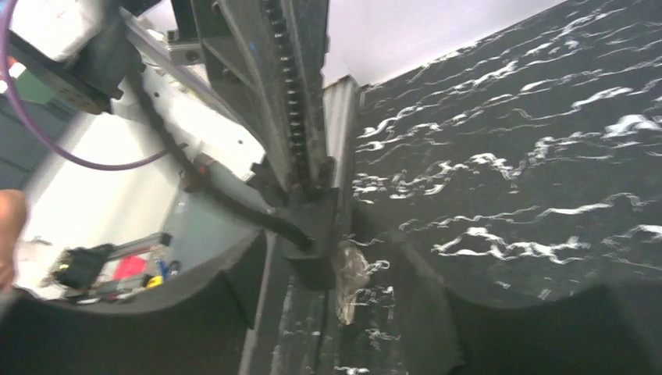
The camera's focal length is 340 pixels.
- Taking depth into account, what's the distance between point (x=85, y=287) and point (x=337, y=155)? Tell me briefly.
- A straight line from point (x=85, y=287) to point (x=337, y=155) would be 80.8 cm long.
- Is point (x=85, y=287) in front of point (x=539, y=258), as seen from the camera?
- No
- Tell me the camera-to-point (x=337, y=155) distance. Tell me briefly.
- Seen from the camera, point (x=337, y=155) lies at a depth of 63.1 cm.
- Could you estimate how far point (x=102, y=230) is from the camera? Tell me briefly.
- The camera is separated from point (x=102, y=230) by 188.5 cm.
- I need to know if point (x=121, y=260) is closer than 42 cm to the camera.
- No
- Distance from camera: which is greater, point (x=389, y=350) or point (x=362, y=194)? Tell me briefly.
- For point (x=389, y=350) versus point (x=362, y=194), the deeper object is point (x=362, y=194).
